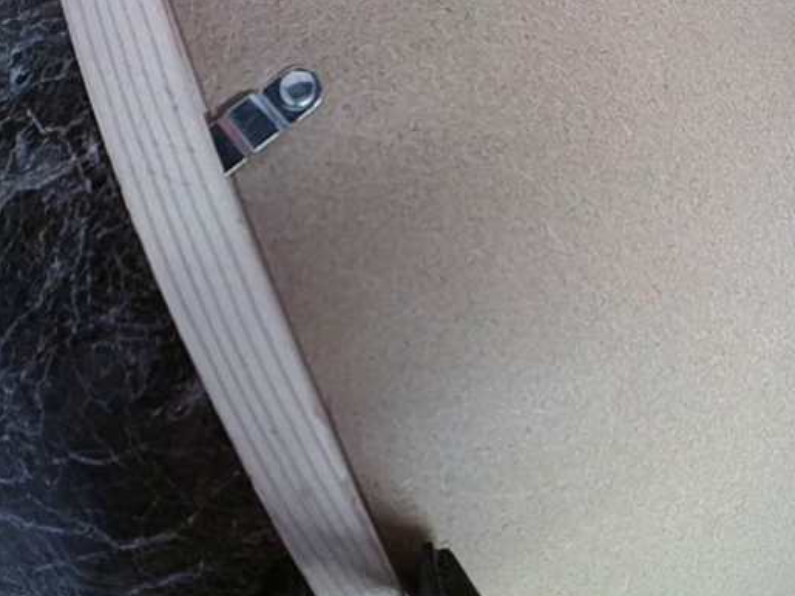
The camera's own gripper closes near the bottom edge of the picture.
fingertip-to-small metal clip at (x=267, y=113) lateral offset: left: 1.7 centimetres
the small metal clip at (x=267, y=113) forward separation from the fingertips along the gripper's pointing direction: 2.8 centimetres
